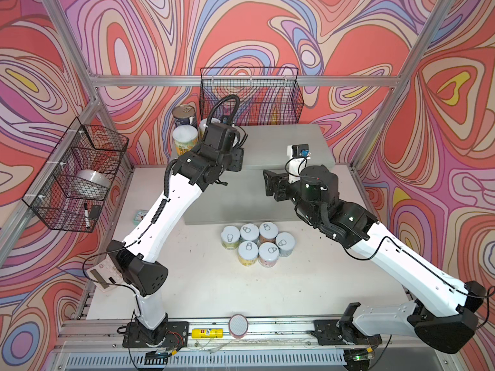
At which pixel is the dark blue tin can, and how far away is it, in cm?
(183, 114), 75.2 cm
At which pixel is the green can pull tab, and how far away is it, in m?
(230, 235), 0.911 m
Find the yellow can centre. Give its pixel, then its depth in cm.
(248, 251), 87.8 cm
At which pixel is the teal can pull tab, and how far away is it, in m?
(249, 232), 0.925 m
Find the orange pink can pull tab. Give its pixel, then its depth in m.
(268, 230), 0.928 m
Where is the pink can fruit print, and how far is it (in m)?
(269, 253), 0.871 m
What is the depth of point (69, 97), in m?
0.82
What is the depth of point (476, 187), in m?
0.65
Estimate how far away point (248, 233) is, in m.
0.92
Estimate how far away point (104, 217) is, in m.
1.04
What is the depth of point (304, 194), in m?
0.49
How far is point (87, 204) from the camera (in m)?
0.77
